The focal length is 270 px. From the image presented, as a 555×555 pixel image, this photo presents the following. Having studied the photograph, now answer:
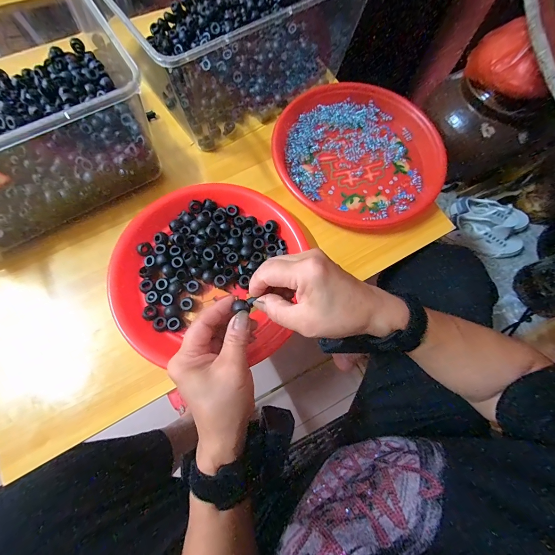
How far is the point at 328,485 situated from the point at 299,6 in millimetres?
650

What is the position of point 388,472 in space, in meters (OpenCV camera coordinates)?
(0.087, 0.153, 0.213)

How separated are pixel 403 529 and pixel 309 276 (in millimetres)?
179

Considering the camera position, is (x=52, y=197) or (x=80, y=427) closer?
(x=52, y=197)

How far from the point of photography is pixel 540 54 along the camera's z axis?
0.434 meters

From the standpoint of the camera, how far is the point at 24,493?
0.301 metres

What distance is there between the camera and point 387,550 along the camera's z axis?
0.172 m

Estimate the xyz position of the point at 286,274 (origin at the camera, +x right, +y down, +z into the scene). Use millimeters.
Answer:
(7, -2, 216)

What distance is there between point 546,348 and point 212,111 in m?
1.045

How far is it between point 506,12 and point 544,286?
68.6 centimetres

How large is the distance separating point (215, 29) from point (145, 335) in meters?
0.461

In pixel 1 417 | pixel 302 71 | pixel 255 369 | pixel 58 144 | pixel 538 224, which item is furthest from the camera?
pixel 538 224

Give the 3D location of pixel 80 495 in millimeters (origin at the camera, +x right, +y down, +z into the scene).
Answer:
(-244, 269, 338)

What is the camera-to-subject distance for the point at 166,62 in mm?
256

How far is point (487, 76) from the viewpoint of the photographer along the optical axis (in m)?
0.634

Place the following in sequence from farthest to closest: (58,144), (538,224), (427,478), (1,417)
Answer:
1. (538,224)
2. (58,144)
3. (1,417)
4. (427,478)

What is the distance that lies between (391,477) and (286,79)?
0.518 meters

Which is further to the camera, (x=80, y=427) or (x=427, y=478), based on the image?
(x=80, y=427)

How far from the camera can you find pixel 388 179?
0.399 metres

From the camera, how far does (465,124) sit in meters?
0.701

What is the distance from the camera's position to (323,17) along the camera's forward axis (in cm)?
42.6

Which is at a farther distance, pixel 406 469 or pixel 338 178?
pixel 338 178

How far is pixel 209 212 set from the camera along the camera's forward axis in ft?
1.160
